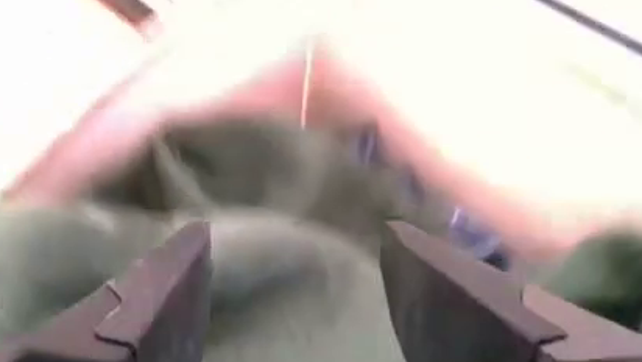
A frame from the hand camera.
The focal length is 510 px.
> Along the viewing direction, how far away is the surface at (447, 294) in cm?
8.1
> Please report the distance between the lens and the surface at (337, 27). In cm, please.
43.3
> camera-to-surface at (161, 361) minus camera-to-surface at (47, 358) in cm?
3.1
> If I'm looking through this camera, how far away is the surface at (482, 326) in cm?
7.2
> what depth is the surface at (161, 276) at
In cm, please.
7.4
